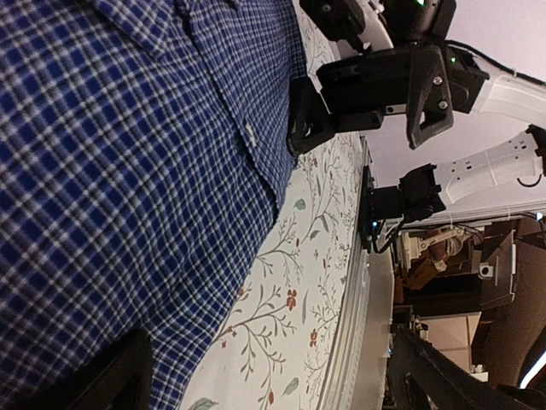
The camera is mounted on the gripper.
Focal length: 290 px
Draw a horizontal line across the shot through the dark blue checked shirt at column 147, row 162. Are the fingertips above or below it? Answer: Below.
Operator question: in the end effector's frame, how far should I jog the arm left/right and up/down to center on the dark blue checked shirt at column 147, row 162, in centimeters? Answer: Left: 4.4 centimeters and up: 5.8 centimeters.
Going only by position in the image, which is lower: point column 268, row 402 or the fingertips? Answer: Point column 268, row 402.
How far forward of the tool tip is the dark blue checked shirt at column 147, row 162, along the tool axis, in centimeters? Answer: 3.0 centimeters.
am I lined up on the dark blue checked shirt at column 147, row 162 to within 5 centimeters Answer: No.
